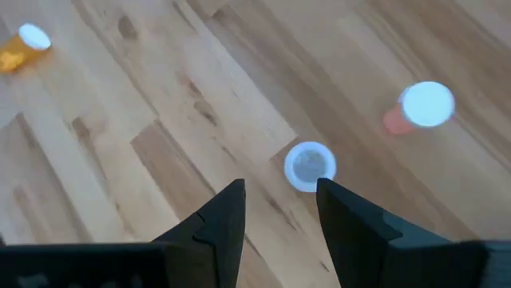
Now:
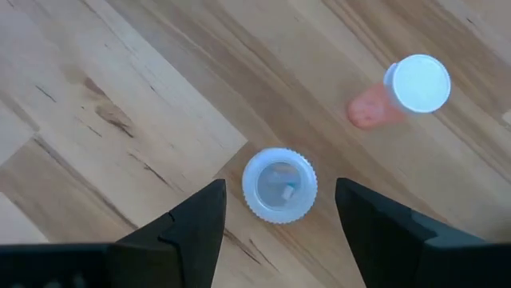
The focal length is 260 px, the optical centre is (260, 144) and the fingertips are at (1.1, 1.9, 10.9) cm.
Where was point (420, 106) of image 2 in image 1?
[426, 121]
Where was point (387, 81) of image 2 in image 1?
[400, 101]
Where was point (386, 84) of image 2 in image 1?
[399, 103]
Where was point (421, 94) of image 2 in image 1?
[427, 111]
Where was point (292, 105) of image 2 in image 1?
[336, 111]
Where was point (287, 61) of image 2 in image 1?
[336, 77]
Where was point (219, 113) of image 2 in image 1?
[278, 113]
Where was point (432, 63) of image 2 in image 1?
[439, 88]
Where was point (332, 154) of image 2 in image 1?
[363, 152]
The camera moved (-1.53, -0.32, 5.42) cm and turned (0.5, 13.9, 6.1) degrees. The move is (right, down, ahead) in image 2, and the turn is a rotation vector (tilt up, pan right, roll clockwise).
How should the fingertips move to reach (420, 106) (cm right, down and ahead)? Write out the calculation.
Same point in image 1: (426, 121)
Lens distortion: small
Without the rotation = (426, 121) rotated by (-0.5, -13.9, -6.1) degrees = (345, 113)
Parallax in x = 345 − 420 = -75 px
Pixels from centre = 345 − 260 = 85 px
Depth = (focal length × move right − pixels from centre × move ahead) / parallax = (260 × (-1.53) − 85 × 5.42) / (-75) = (-397.8 − 460.7) / (-75) = -858.5 / (-75) = 11.4 cm
Right of the camera = (x − centre x) × depth / focal length = (420 − 260) × 11.4 / 260 = 7.0 cm
Down from the camera = (y − centre y) × depth / focal length = (106 − 144) × 11.4 / 260 = -1.7 cm
Offset = (right, down, depth) − fingertips = (7.0, -1.7, 11.4) − (1.1, 1.9, 10.9) = (5.9, -3.6, 0.5) cm
Is that point where the fingertips would close? no
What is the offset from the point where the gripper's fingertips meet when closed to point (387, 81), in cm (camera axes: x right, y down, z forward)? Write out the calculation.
Same point in image 1: (400, 101)
Lens distortion: small
Without the rotation = (400, 101) rotated by (-0.5, -13.9, -6.1) degrees = (322, 97)
Parallax in x = 322 − 387 = -65 px
Pixels from centre = 322 − 260 = 62 px
Depth = (focal length × move right − pixels from centre × move ahead) / parallax = (260 × (-1.53) − 62 × 5.42) / (-65) = (-397.8 − 336.04) / (-65) = -733.84 / (-65) = 11.3 cm
Right of the camera = (x − centre x) × depth / focal length = (387 − 260) × 11.3 / 260 = 5.5 cm
Down from the camera = (y − centre y) × depth / focal length = (81 − 144) × 11.3 / 260 = -2.7 cm
Offset = (right, down, depth) − fingertips = (5.5, -2.7, 11.3) − (1.1, 1.9, 10.9) = (4.4, -4.6, 0.4) cm
Is that point where the fingertips would close? no
